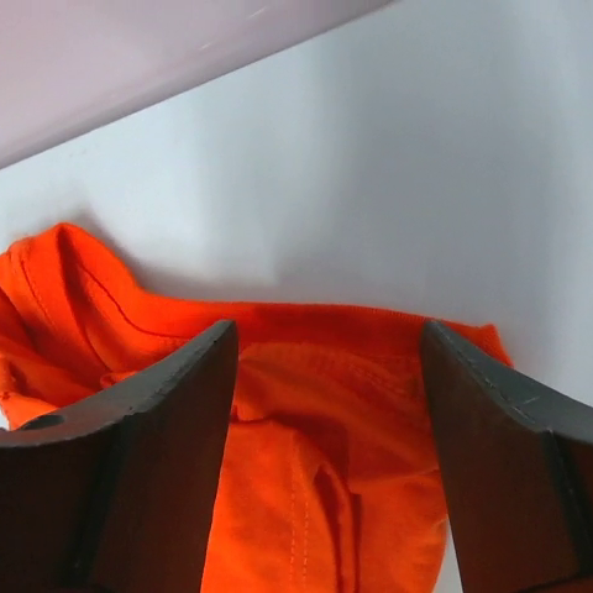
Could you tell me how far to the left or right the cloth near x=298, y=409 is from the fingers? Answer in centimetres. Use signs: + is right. -0.9
